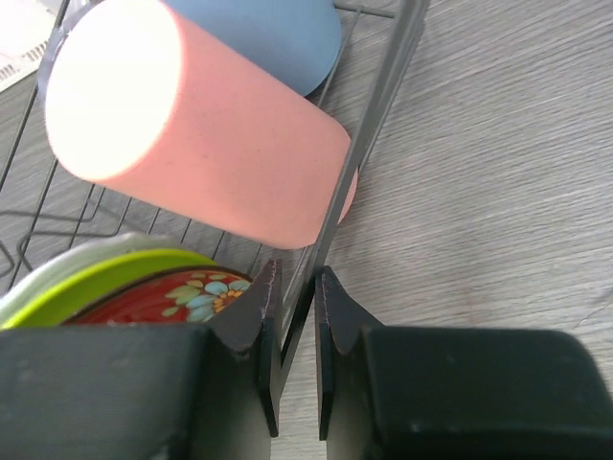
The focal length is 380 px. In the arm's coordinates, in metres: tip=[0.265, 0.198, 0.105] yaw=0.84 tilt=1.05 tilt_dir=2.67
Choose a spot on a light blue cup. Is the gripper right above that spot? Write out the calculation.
Light blue cup: pixel (290, 37)
Where the gripper would land: (364, 275)
Offset right in the picture ≈ -0.021 m
Offset up in the picture ≈ 0.127 m
Picture right, in the arm's axes = (cos(yaw), sin(yaw)) = (cos(0.84), sin(0.84)) = (0.667, 0.745)
Picture up, in the arm's axes = (-sin(yaw), cos(yaw)) = (-0.745, 0.667)
Move = offset right × picture right + offset up × picture up = -0.021 × (0.667, 0.745) + 0.127 × (-0.745, 0.667) = (-0.109, 0.069) m
New position = tip + move = (0.265, 0.198) + (-0.109, 0.069) = (0.156, 0.267) m
Length of the move = √((-0.109)² + 0.069²) = 0.129 m
Lined up (within 0.02 m)? 0.129 ≥ 0.02, so no
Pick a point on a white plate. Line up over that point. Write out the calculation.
White plate: pixel (97, 251)
Where the gripper would land: (364, 275)
Offset right in the picture ≈ -0.084 m
Offset up in the picture ≈ 0.010 m
Picture right, in the arm's axes = (cos(yaw), sin(yaw)) = (cos(0.84), sin(0.84)) = (0.667, 0.745)
Picture up, in the arm's axes = (-sin(yaw), cos(yaw)) = (-0.745, 0.667)
Move = offset right × picture right + offset up × picture up = -0.084 × (0.667, 0.745) + 0.010 × (-0.745, 0.667) = (-0.063, -0.056) m
New position = tip + move = (0.265, 0.198) + (-0.063, -0.056) = (0.202, 0.142) m
Length of the move = √((-0.063)² + (-0.056)²) = 0.084 m
Lined up before the move (within 0.02 m)? 0.084 ≥ 0.02, so no
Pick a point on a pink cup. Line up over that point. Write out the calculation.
Pink cup: pixel (160, 115)
Where the gripper would land: (364, 275)
Offset right in the picture ≈ -0.013 m
Offset up in the picture ≈ 0.043 m
Picture right, in the arm's axes = (cos(yaw), sin(yaw)) = (cos(0.84), sin(0.84)) = (0.667, 0.745)
Picture up, in the arm's axes = (-sin(yaw), cos(yaw)) = (-0.745, 0.667)
Move = offset right × picture right + offset up × picture up = -0.013 × (0.667, 0.745) + 0.043 × (-0.745, 0.667) = (-0.041, 0.019) m
New position = tip + move = (0.265, 0.198) + (-0.041, 0.019) = (0.224, 0.217) m
Length of the move = √((-0.041)² + 0.019²) = 0.045 m
Lined up before the move (within 0.02 m)? 0.045 ≥ 0.02, so no
